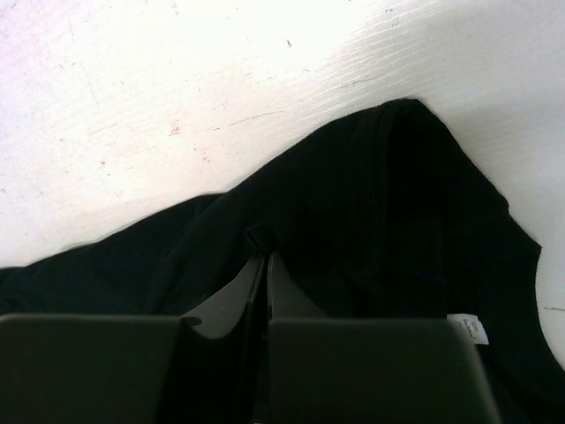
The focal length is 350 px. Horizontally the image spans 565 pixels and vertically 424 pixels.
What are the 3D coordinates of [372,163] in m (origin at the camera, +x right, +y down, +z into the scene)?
(0.037, -0.022, 0.145)

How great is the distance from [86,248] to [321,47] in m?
0.23

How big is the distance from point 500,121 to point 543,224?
0.181 feet

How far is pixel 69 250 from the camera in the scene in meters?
0.28

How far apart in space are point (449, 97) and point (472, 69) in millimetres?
12

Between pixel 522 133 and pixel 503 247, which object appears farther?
pixel 503 247

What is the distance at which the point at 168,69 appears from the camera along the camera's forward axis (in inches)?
6.55

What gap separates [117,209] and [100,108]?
73 mm

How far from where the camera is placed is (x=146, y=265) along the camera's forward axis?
247mm

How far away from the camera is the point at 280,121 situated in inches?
6.48

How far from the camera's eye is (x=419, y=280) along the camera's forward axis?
0.18 m

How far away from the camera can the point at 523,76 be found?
0.411ft

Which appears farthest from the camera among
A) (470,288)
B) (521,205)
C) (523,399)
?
(523,399)

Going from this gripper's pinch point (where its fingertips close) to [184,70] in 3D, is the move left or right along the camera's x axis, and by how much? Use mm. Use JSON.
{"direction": "left", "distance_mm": 40}

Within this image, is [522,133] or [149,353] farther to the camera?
[522,133]

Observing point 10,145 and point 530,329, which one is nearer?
point 530,329

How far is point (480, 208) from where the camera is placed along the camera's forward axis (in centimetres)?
15.1

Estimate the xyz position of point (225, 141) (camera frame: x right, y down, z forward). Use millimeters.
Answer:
(-30, -39, 180)

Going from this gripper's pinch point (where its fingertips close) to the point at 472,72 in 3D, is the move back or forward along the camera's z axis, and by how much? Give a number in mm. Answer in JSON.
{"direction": "back", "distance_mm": 20}

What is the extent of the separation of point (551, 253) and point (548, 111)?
7.0 cm

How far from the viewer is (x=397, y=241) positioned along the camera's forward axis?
6.63 inches

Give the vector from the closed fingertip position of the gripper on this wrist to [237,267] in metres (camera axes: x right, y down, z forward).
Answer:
(-0.021, 0.014, 0.060)

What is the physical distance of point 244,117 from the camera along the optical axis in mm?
169

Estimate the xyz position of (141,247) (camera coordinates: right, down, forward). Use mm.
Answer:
(-98, 21, 240)

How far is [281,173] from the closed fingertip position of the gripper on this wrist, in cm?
4.2

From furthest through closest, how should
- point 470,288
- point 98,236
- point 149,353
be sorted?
1. point 98,236
2. point 470,288
3. point 149,353

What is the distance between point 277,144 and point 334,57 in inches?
1.91
